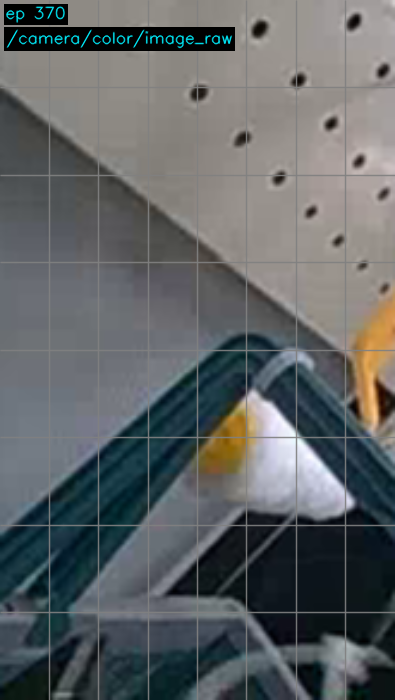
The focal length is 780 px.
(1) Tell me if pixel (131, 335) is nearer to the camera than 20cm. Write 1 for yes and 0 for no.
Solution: 0
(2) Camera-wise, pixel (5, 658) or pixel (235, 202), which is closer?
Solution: pixel (5, 658)
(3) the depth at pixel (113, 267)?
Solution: 33.0cm
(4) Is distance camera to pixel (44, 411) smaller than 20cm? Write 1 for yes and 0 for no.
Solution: 0
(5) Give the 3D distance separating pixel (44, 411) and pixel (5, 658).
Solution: 13.8cm
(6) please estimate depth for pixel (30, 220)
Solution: 29.4cm
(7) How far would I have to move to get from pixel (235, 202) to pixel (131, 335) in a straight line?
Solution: 9.5cm
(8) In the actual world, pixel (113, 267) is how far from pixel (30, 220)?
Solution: 4.7cm
